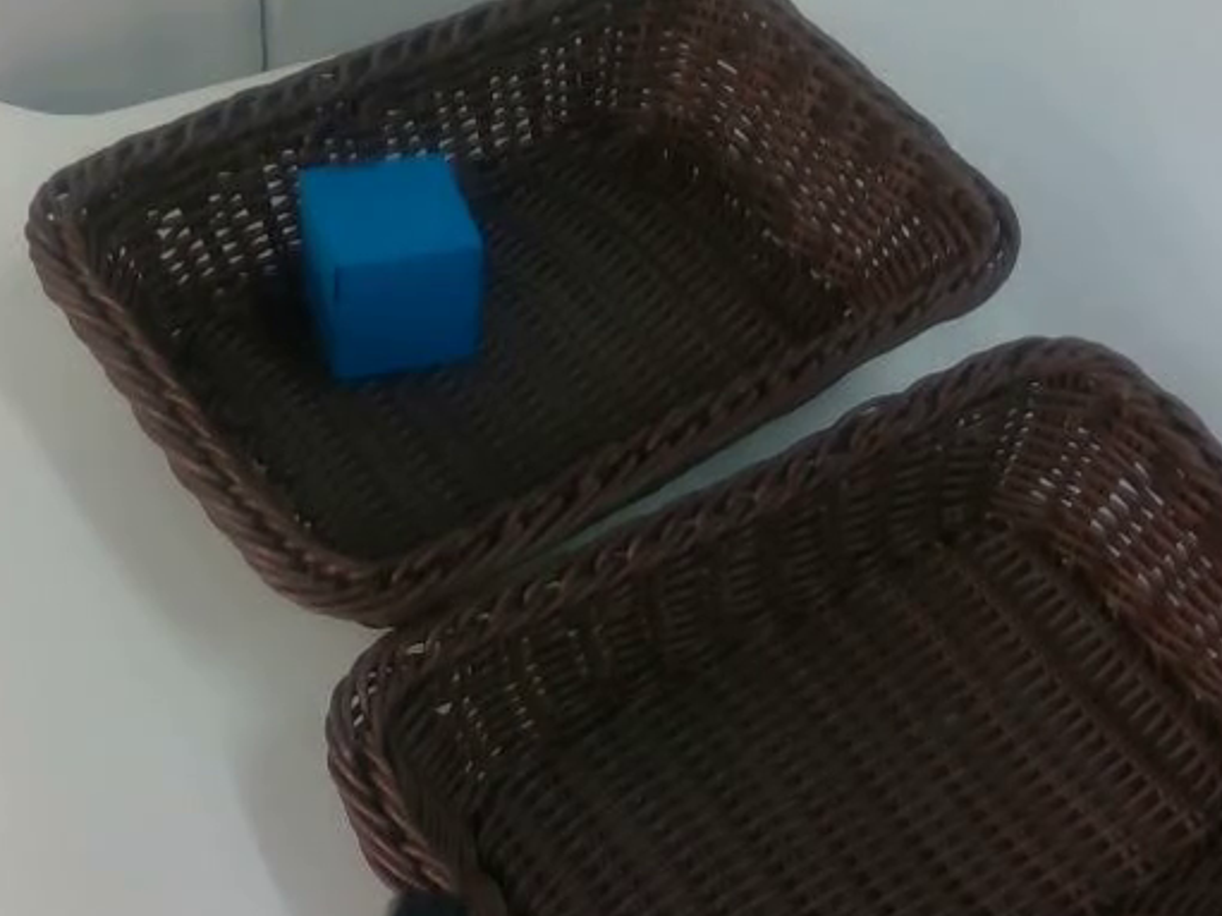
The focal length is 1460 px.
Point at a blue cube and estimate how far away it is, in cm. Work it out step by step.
Location: (388, 264)
Endpoints: (381, 160), (407, 369)
Size in pixels = √((407 - 381)² + (369 - 160)²) = 211 px
Real size ≈ 6.8 cm
Depth = focal length × real size / size in pixels = 1460 × 6.8 / 211 = 47.1 cm
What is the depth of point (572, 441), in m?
0.49
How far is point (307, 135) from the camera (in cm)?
49.9
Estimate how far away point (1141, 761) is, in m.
0.46
